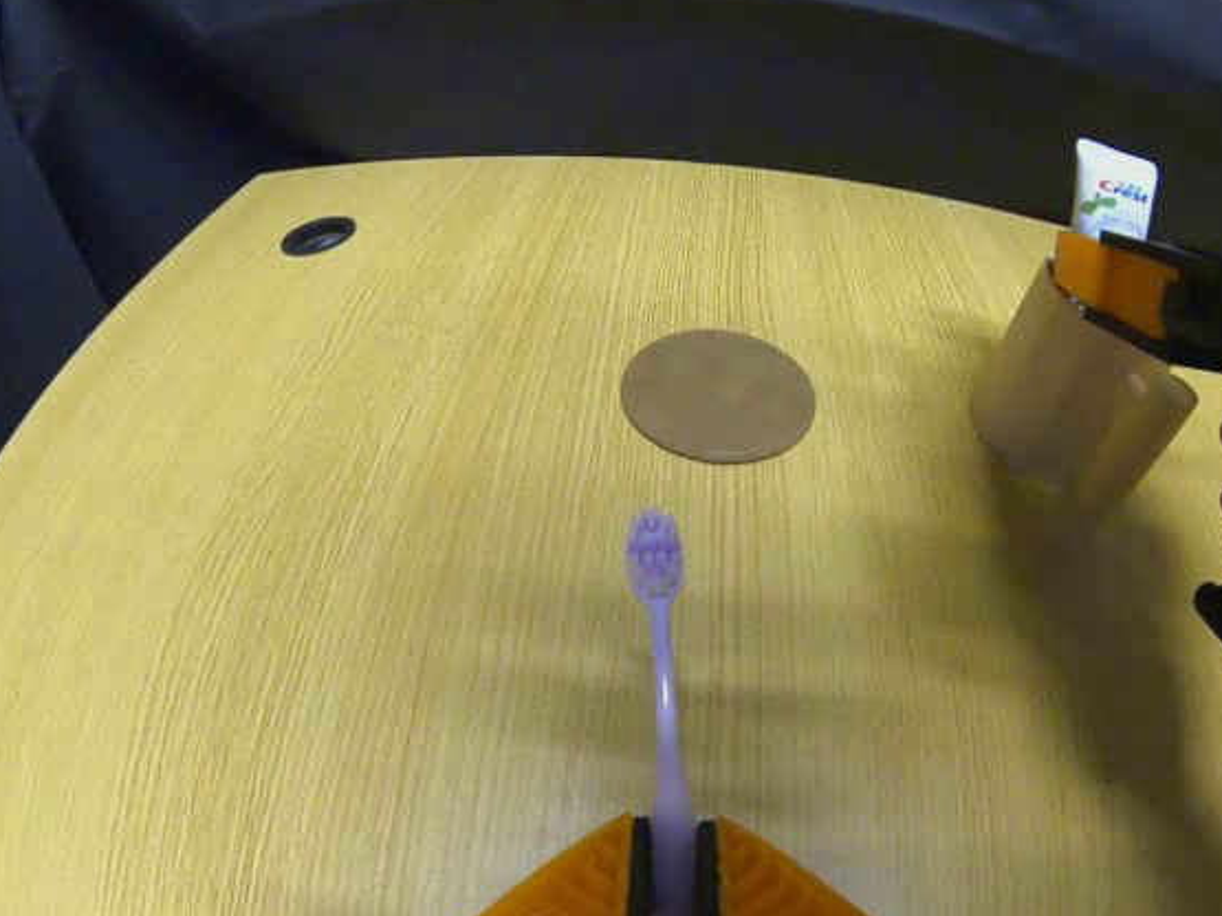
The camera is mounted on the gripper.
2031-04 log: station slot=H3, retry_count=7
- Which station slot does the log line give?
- Slot H3
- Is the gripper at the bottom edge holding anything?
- Yes, it is holding a purple toothbrush by its handle.
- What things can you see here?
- A toothbrush, a tube of Crest, a brown cup, a round brown mat, a wooden table and orange-and-black grippers are in view.
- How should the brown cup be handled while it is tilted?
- Keep a steady grip on it and set it upright gently so that nothing inside falls out.
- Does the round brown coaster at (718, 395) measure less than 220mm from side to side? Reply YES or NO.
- YES.
